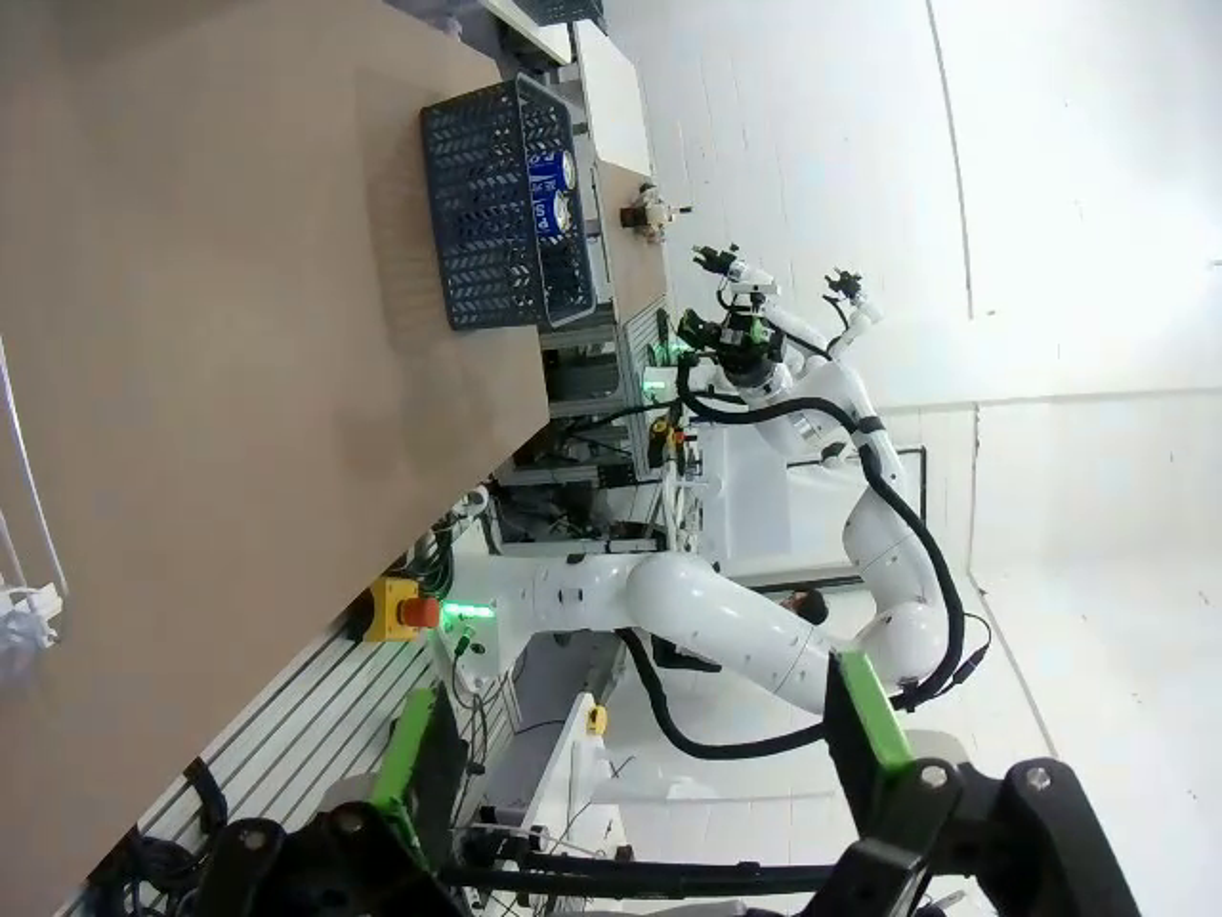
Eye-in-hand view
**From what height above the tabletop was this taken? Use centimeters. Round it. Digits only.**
37

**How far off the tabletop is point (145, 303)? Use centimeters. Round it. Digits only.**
0

